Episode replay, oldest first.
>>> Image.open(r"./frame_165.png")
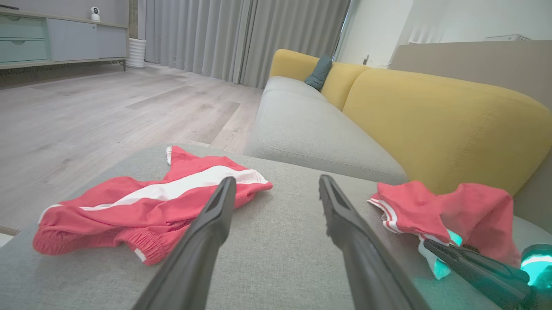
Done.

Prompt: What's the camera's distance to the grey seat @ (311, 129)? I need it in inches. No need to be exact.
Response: 31 inches

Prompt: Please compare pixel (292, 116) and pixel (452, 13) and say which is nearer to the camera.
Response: Pixel (292, 116)

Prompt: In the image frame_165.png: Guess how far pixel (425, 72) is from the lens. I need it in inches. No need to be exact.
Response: 50 inches

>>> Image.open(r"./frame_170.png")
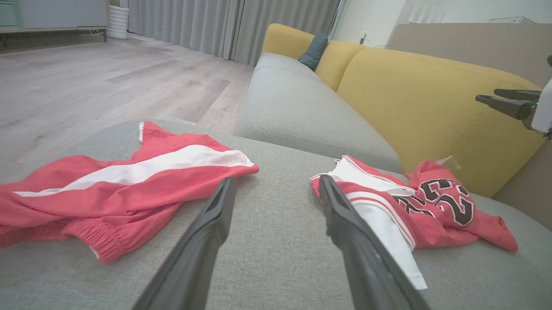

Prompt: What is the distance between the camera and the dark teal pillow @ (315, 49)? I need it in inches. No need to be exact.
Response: 86 inches

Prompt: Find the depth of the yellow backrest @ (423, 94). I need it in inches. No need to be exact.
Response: 29 inches

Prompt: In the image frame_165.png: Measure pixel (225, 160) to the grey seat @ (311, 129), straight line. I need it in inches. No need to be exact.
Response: 19 inches

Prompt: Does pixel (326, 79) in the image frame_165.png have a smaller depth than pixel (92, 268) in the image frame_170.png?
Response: No

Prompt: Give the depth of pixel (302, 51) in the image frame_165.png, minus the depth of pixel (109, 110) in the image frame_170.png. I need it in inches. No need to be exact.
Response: 91 inches

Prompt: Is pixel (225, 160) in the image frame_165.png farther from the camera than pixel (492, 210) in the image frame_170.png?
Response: No

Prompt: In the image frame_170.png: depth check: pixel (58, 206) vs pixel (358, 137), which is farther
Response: Pixel (358, 137)

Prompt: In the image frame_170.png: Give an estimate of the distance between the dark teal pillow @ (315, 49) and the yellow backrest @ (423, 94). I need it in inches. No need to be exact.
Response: 69 inches

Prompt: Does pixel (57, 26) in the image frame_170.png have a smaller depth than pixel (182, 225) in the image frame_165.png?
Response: No

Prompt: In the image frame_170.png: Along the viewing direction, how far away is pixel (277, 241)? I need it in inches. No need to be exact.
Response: 9 inches

